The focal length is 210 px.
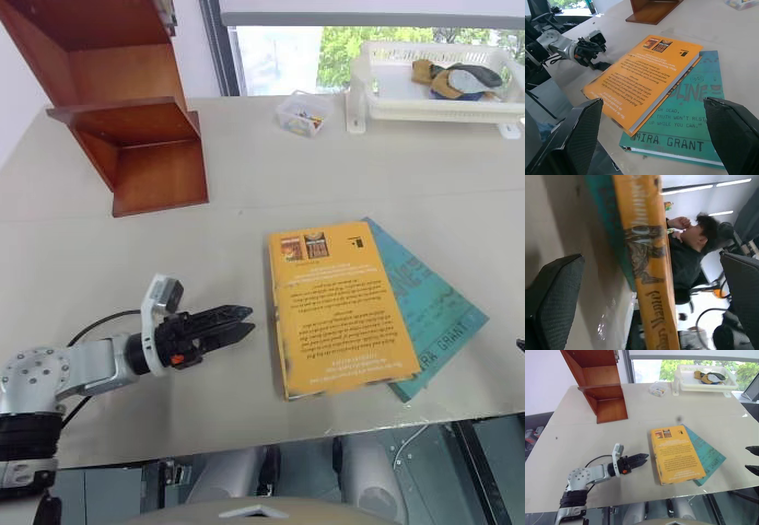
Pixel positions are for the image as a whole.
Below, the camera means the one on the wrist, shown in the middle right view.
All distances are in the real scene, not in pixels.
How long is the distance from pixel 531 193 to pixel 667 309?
107mm

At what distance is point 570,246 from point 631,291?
193 mm

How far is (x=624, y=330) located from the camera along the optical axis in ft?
0.806

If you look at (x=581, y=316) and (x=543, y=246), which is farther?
(x=581, y=316)

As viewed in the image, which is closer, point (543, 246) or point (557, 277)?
point (557, 277)

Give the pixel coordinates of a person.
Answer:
[689,253]

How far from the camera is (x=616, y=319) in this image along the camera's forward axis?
21.6cm

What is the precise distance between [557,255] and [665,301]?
0.075 meters

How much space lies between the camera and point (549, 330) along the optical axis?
0.065m

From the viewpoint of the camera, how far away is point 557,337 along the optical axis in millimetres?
70

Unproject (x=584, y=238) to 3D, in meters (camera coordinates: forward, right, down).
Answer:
(0.135, -0.038, -0.016)

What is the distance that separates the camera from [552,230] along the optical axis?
10.5cm

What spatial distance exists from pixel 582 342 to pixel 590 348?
1.4cm

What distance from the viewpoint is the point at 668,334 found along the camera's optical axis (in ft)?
0.501

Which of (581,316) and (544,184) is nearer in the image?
(544,184)

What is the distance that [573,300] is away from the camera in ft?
0.294

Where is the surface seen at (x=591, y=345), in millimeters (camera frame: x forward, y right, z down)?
(148, -35, 58)

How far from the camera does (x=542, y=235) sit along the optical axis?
9.6 cm
